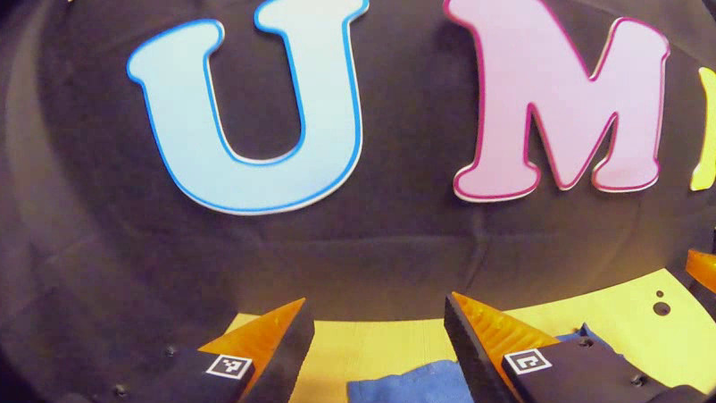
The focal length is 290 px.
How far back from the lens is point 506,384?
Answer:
6.5cm
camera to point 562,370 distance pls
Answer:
5.8cm
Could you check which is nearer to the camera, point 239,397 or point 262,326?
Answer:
point 239,397
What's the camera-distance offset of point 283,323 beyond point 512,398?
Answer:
6.5cm
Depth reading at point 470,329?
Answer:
10.6cm
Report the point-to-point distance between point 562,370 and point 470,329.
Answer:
5.0cm
